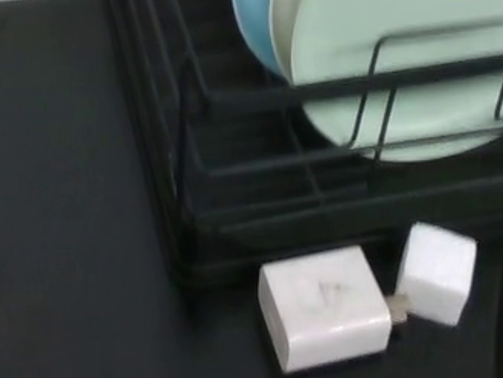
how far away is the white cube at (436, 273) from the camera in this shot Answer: 47.8 centimetres
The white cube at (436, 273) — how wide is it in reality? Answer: 3.5 centimetres
